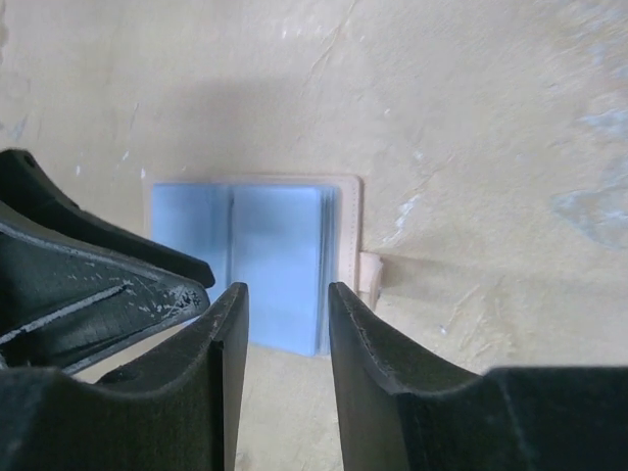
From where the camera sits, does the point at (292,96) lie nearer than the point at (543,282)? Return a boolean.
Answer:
False
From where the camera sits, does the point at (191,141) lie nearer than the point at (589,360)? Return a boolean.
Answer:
False
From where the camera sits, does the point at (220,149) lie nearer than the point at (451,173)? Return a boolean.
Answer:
False
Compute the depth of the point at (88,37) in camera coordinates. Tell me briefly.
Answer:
32.3cm.
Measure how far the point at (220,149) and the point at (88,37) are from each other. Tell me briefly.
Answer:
Approximately 15.0cm.
